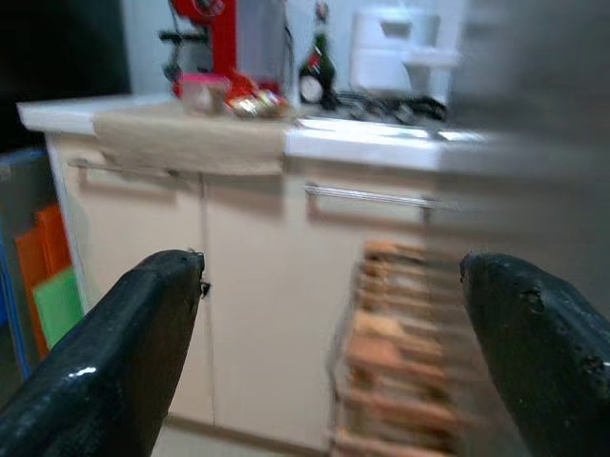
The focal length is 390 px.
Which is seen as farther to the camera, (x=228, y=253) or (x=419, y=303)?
(x=228, y=253)

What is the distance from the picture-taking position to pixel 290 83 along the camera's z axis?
109.3cm

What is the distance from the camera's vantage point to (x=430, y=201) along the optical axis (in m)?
0.58

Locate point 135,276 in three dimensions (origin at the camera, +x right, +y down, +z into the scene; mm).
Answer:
(-33, 10, 76)

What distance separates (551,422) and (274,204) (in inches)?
23.72

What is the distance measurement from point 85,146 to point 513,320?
78.2 centimetres

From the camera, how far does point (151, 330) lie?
0.07 metres

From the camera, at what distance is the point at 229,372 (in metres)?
0.84

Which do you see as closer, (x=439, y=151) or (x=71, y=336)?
(x=71, y=336)

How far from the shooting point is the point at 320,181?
0.62m

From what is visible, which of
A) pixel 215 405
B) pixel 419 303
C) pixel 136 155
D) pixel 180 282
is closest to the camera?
pixel 180 282

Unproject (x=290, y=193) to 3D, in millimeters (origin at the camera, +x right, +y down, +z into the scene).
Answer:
(-23, -51, 643)

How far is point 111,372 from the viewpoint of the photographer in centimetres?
5.7

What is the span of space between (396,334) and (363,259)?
0.735ft

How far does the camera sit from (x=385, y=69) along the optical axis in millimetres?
822

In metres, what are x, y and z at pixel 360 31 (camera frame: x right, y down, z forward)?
(0.124, -0.421, 0.835)

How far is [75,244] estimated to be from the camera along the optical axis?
0.80 metres

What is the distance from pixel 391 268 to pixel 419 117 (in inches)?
13.28

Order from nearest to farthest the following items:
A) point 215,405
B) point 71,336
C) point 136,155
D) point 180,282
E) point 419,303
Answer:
point 71,336 → point 180,282 → point 419,303 → point 136,155 → point 215,405

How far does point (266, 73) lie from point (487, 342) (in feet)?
3.10

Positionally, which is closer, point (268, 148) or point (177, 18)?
point (268, 148)

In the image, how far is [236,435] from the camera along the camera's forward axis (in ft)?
3.11

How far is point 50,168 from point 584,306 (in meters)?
0.89
